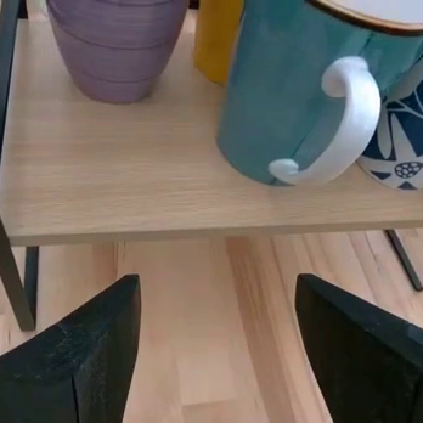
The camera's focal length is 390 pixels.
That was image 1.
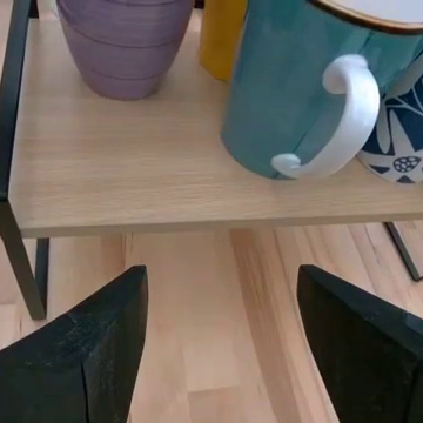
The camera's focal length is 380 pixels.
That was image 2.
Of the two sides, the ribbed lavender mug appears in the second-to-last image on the left.
